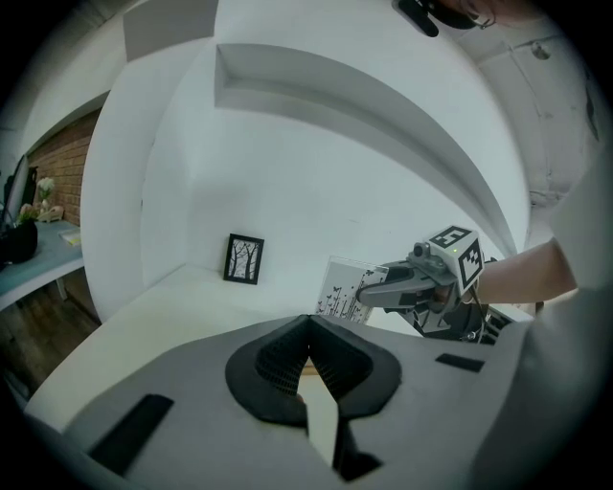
lens-to-card at <339, 287> distance: 0.18 metres
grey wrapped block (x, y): not found
depth reading for the surface at <283, 284>: 0.51 metres
d(the surface at <414, 157>, the surface at <348, 167>): 0.34 metres
